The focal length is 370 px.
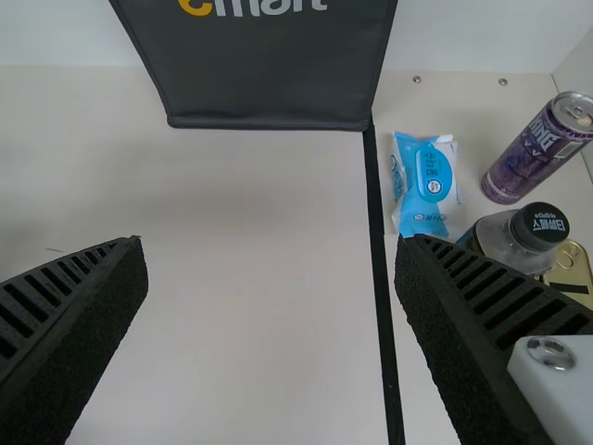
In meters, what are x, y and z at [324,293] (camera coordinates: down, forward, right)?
(0.086, 0.440, 0.033)

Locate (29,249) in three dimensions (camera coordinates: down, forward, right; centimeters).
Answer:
(3.5, 45.9, -34.2)

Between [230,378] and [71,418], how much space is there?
35.3cm

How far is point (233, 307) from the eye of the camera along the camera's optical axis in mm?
432

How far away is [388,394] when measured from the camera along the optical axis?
394 millimetres

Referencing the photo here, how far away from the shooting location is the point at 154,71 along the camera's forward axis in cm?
45.1

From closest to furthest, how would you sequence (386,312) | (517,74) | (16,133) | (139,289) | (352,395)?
(139,289) < (352,395) < (386,312) < (16,133) < (517,74)

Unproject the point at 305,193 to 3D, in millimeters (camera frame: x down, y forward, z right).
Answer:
(-39, 498, 11)

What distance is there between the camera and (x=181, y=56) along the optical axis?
428 millimetres

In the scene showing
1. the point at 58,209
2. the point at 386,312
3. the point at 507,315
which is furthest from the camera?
the point at 58,209

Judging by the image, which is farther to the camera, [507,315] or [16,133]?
[16,133]

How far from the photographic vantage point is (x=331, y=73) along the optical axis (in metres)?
0.452

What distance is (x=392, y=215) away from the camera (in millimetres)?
464

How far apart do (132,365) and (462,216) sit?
16.75 inches

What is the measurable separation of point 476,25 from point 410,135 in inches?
8.25

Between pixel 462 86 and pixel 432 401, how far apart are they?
475mm

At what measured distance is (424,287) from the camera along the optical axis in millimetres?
91

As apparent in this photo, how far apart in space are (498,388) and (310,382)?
37.0cm

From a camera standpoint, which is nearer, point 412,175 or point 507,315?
point 507,315

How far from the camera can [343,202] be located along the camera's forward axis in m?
0.493

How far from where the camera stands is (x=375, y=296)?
17.30 inches

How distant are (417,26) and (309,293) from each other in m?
0.419
